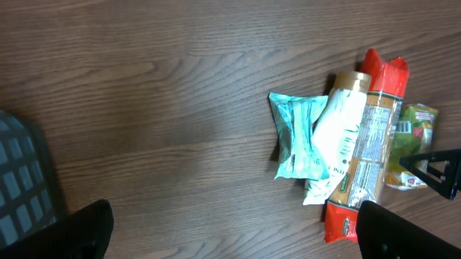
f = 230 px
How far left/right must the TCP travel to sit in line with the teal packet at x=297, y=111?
Right: 9.3 cm.
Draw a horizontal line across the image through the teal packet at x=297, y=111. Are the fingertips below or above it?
Below.
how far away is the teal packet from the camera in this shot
33.1 cm.
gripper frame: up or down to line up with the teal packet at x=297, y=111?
Down.
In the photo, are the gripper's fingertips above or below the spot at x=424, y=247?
Above.
